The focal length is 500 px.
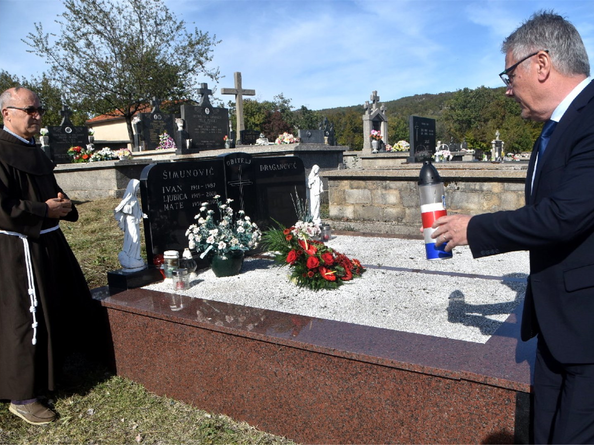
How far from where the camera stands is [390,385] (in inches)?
104

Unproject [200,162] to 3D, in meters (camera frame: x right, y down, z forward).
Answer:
(-1.01, -0.63, 5.28)

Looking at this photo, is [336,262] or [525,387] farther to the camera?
[336,262]

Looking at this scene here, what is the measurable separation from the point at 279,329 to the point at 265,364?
0.23m

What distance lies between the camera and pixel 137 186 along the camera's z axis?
4628 mm

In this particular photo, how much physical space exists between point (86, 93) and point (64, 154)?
8108 millimetres

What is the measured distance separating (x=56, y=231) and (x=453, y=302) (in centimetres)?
299

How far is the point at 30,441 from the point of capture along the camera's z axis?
328cm

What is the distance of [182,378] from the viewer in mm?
3608

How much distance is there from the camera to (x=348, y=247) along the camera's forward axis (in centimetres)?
610

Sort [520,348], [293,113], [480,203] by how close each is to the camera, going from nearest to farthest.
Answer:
1. [520,348]
2. [480,203]
3. [293,113]

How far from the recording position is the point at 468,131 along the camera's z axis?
57.9 metres

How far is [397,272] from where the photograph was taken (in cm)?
469

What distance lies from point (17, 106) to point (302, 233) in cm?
250

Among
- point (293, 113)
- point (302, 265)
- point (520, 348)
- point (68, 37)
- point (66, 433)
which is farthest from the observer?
point (293, 113)

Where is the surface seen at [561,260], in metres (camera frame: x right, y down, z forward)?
(0.91, 0.13, 1.65)

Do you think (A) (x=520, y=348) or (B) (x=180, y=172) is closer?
(A) (x=520, y=348)

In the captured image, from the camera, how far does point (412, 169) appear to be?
825cm

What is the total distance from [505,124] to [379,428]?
4323 centimetres

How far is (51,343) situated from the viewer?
351cm

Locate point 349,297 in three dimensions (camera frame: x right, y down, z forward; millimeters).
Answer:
(425, 604, 3976)

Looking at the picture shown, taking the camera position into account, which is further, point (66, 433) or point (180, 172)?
point (180, 172)

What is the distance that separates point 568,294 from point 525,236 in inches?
10.1
